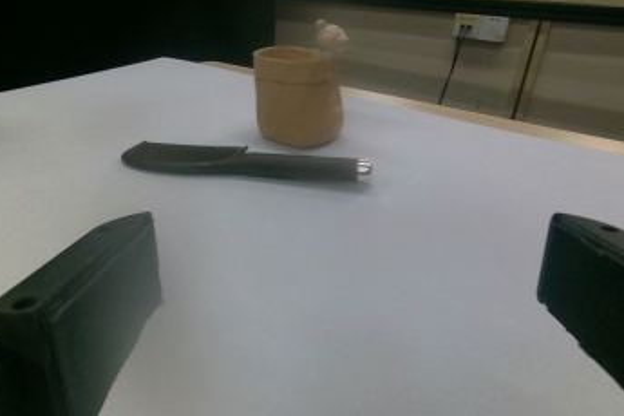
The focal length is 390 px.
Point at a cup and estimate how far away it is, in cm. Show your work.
Location: (301, 116)
Edges: (257, 99), (339, 94)
Size in pixels = √((339 - 257)² + (99 - 94)²) = 82 px
Physical size ≈ 7.4 cm
Distance = focal length · physical size / size in pixels = 390 · 7.4 / 82 = 35.2 cm
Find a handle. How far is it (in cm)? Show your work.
Location: (279, 167)
Edges: (223, 163), (369, 171)
Size in pixels = √((369 - 223)² + (171 - 163)²) = 146 px
Physical size ≈ 11.6 cm
Distance = focal length · physical size / size in pixels = 390 · 11.6 / 146 = 31.0 cm
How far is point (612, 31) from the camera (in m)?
1.168
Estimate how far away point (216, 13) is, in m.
1.295
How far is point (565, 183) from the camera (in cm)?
30.7
